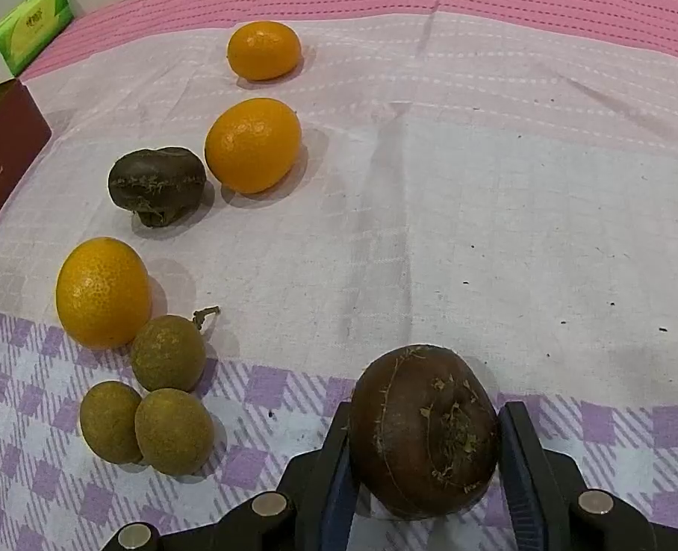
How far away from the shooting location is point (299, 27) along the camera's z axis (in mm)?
279

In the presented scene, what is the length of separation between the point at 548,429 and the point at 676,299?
0.228ft

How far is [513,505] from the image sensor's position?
87 mm

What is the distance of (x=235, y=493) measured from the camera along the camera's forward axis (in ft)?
0.399

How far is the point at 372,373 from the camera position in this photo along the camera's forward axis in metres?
0.108

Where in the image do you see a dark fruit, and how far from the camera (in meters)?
[156, 184], 0.166 meters

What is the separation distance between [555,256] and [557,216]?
0.019 meters

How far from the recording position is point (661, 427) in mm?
106

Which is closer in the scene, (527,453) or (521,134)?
(527,453)

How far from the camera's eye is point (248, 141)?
6.60 inches

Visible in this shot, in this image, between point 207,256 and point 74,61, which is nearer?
point 207,256

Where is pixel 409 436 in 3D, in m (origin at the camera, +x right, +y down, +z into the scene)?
(0.015, 0.035, 0.095)

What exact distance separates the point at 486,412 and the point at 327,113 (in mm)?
159

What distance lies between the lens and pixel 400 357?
0.356ft

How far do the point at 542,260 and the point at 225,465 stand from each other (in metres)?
0.123

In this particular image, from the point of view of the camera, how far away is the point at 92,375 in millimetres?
153

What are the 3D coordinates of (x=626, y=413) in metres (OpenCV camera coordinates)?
(0.083, 0.041, 0.112)

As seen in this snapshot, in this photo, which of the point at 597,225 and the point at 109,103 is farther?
the point at 109,103
